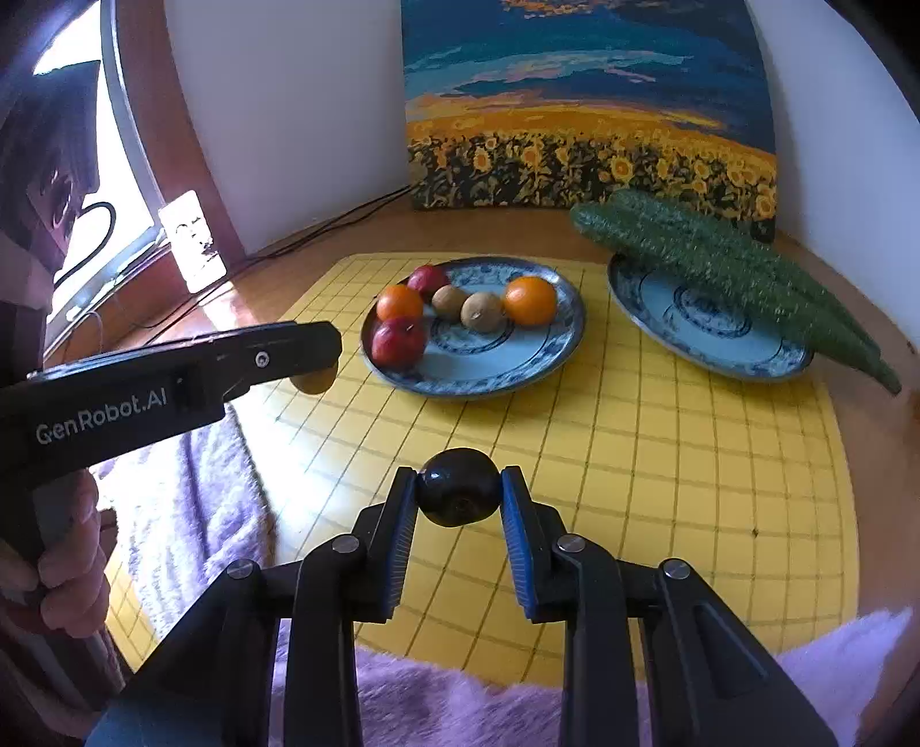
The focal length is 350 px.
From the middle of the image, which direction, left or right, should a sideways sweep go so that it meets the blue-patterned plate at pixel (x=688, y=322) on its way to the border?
Right.
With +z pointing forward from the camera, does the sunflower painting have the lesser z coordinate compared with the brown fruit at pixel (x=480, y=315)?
No.
